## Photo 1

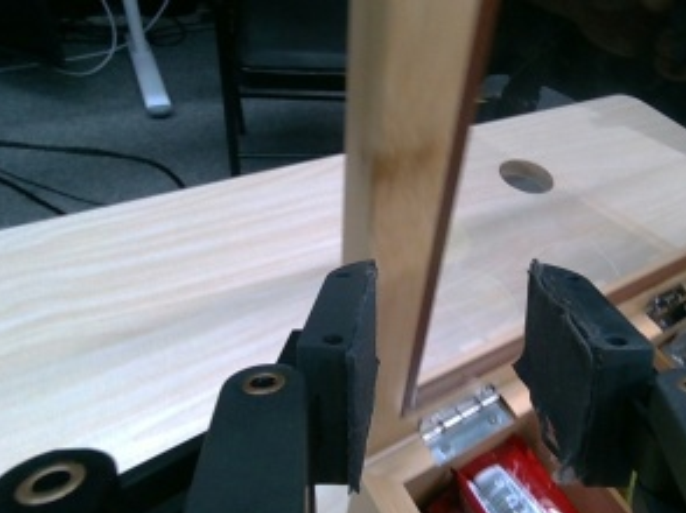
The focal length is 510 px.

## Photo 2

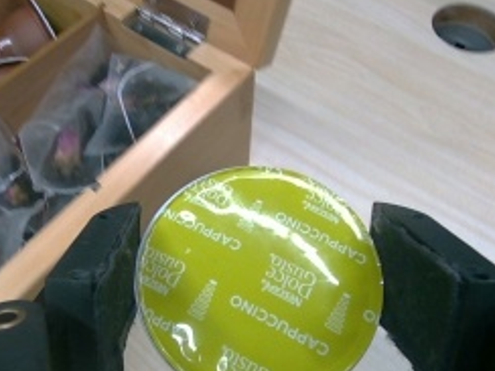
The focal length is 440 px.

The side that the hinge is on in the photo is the left.
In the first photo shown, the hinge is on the right.
